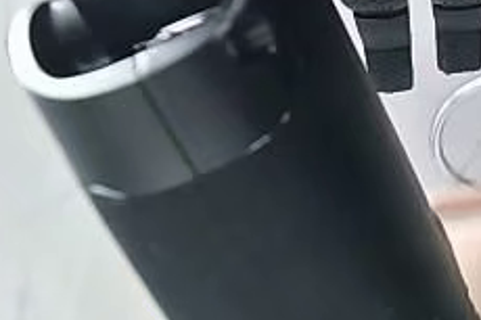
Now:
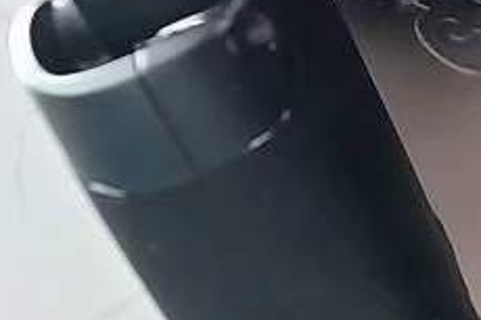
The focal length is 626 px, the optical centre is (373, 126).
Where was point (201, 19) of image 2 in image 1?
on the gripper
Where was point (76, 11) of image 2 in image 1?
on the gripper
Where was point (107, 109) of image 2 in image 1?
on the gripper
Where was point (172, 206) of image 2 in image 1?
on the gripper
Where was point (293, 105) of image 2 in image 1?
on the gripper
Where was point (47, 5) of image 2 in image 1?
on the gripper
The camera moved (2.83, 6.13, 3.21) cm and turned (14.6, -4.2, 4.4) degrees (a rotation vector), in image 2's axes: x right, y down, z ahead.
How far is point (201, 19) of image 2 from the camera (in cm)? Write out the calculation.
In image 1: it moves with the camera, so can't triangulate
Estimated depth ≈ 5.9 cm
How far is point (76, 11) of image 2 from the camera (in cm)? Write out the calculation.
In image 1: it moves with the camera, so can't triangulate
Estimated depth ≈ 6.2 cm
